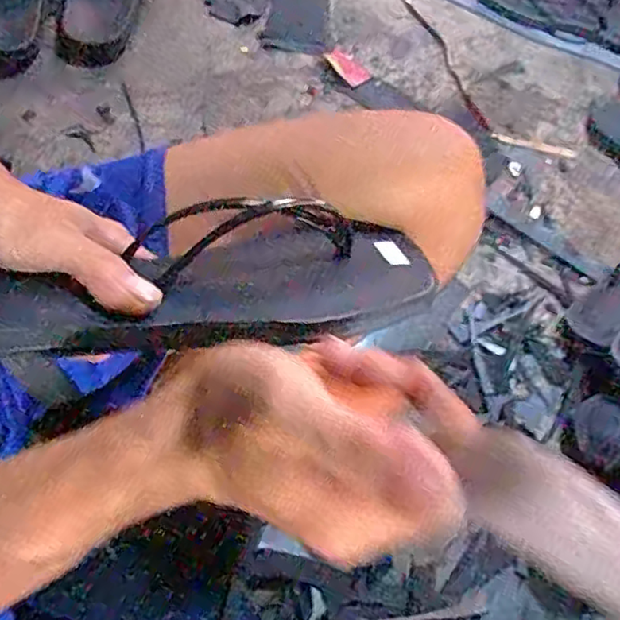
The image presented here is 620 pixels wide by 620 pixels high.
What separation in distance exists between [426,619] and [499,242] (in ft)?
1.24

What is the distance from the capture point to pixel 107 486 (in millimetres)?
237

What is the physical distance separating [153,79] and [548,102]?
489 mm

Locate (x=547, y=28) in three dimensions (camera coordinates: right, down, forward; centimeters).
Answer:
(31.9, -37.9, 81.9)

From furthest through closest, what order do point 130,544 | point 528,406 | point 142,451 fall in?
point 528,406 > point 130,544 > point 142,451

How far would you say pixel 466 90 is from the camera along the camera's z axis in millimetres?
774

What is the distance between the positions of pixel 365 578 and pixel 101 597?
0.20m

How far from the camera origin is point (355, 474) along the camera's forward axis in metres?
0.19

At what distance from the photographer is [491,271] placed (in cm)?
67.6

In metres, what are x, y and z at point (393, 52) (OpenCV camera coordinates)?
(0.104, -0.321, 0.759)

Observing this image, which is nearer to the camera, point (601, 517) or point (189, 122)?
point (601, 517)

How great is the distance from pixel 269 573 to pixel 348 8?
0.65 m

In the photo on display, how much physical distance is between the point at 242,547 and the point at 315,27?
591mm

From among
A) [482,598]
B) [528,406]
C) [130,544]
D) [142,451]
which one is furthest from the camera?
[528,406]

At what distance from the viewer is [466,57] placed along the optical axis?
0.79 meters

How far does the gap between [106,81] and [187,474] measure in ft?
1.92

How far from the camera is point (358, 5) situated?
782 mm

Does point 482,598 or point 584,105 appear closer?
point 482,598

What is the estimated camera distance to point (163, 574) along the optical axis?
0.49 meters

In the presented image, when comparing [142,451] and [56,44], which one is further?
[56,44]

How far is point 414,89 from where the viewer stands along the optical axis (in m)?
0.74

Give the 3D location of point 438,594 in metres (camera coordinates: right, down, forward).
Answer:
(0.102, 0.225, 0.536)

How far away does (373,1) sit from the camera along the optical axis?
2.587 feet
